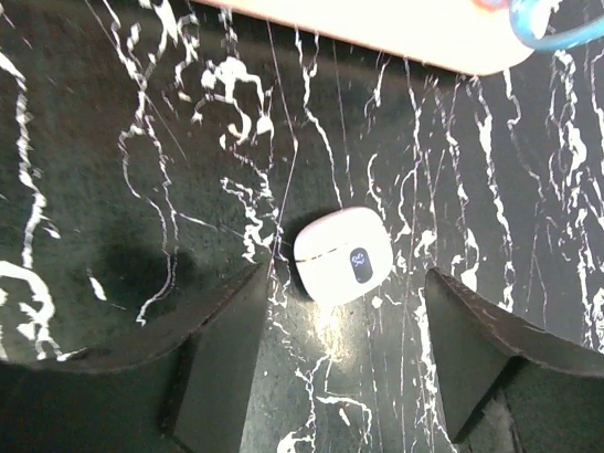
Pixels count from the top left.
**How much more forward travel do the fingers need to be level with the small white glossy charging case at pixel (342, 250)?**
0.05 metres.

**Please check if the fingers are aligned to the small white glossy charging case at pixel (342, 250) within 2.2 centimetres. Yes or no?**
No.

